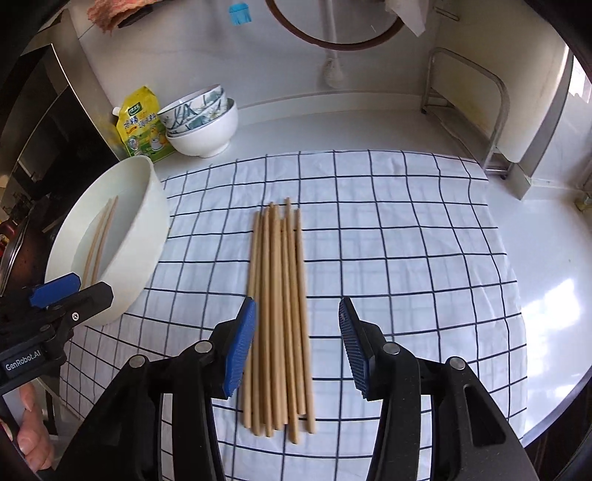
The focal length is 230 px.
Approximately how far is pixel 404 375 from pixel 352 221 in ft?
0.687

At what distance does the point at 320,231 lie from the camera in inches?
9.94

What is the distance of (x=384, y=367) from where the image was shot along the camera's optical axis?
69 mm

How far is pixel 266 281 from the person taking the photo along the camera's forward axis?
223 millimetres

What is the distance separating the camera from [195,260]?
25.8cm

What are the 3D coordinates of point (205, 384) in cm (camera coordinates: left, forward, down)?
(3.1, 6.3, 4.5)

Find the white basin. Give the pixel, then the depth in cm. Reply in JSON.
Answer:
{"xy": [140, 237], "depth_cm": 21.0}

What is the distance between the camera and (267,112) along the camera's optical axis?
393mm

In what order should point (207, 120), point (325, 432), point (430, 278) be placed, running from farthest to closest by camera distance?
point (207, 120) → point (430, 278) → point (325, 432)

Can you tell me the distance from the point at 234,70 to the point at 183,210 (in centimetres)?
28.2

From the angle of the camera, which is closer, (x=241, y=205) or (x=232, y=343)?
(x=232, y=343)

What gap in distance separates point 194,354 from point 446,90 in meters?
0.493

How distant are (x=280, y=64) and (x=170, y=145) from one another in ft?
0.927

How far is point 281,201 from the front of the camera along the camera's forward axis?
283mm

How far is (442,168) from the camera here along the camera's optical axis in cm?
24.3

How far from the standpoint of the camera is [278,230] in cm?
25.5

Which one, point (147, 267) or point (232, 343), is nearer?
point (232, 343)

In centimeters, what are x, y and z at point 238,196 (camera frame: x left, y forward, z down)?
(8.0, 29.6, -7.6)
